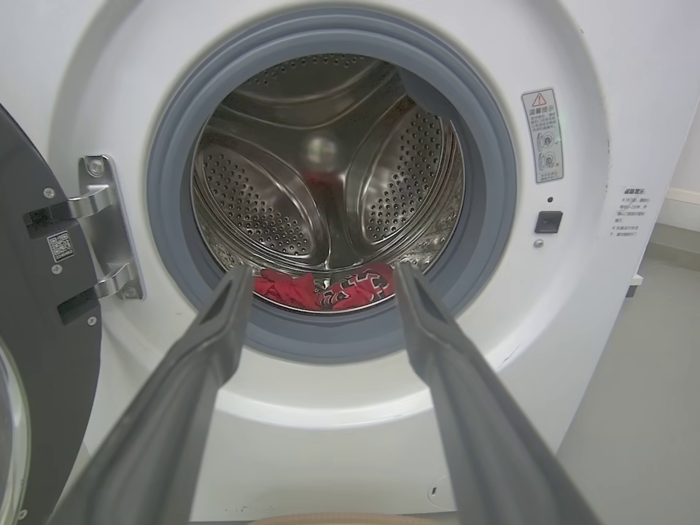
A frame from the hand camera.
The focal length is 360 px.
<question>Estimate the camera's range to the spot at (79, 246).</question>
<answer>approx. 279mm</answer>
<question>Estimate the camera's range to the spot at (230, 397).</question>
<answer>approx. 425mm</answer>
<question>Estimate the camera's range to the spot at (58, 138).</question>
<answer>approx. 276mm</answer>
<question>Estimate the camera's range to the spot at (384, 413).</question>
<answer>approx. 450mm</answer>
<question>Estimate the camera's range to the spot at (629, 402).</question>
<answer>approx. 784mm</answer>
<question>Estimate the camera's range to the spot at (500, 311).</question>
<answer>approx. 411mm</answer>
